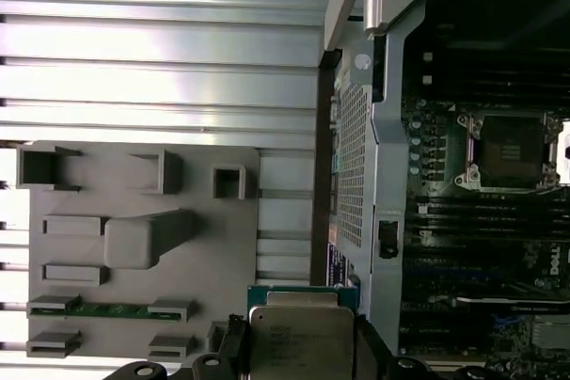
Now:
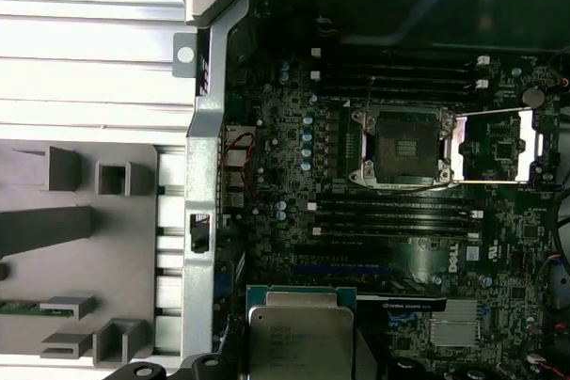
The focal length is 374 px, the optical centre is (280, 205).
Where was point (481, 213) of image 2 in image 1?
out of view
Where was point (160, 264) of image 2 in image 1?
[260, 268]
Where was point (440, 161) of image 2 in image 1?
[544, 164]
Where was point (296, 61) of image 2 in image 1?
[404, 66]
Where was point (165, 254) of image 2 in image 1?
[264, 257]
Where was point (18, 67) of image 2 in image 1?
[119, 70]
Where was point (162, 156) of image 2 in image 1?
[262, 159]
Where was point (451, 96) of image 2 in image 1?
[556, 100]
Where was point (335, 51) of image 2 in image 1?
[441, 55]
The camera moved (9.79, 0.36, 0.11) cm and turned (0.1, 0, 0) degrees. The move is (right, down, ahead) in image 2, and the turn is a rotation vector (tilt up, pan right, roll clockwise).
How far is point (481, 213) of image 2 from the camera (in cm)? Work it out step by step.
Same point in image 1: out of view, so can't triangulate
Estimated depth ~ 32.7 cm
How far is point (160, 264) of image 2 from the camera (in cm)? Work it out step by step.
Same point in image 1: (260, 268)
Lens distortion: small
Corrected for the turn = (260, 268) rotated by (-0.1, 0, 0) degrees = (260, 269)
Disparity in x = 260 - 160 = 100 px
Pixels from centre = 260 - 280 = -20 px
Depth = (focal length * move right - pixels from centre * move ahead) / disparity = (374 * 9.79 - (-20) * 0.11) / 100 = (3661.46 - (-2.2)) / 100 = 3663.66 / 100 = 36.6 cm
